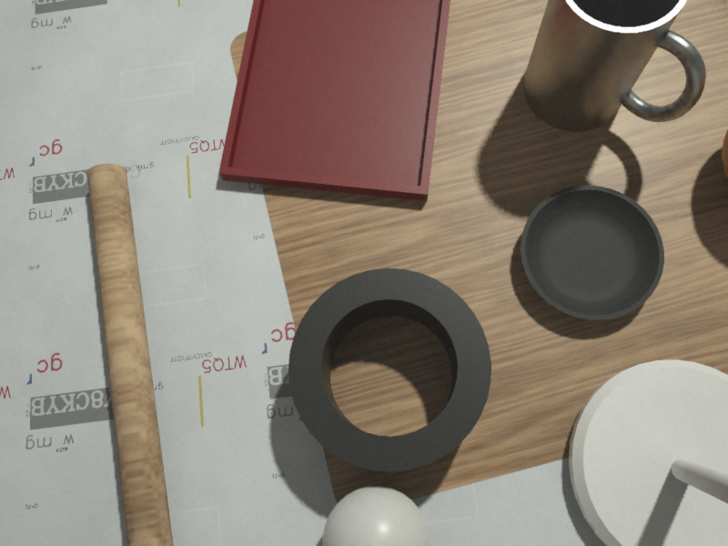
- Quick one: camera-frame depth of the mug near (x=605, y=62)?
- Roughly 37.1cm from the viewpoint.
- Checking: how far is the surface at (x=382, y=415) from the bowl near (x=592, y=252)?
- That's roughly 16.9cm.
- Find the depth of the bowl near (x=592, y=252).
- Roughly 42.5cm from the viewpoint.
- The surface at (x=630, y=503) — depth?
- The camera is 37.2cm from the surface at (x=630, y=503).
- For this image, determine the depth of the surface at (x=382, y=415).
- Roughly 41.0cm.
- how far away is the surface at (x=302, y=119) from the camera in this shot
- I'd say 46.2cm.
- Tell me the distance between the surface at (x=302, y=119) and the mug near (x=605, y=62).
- Roughly 20.0cm.
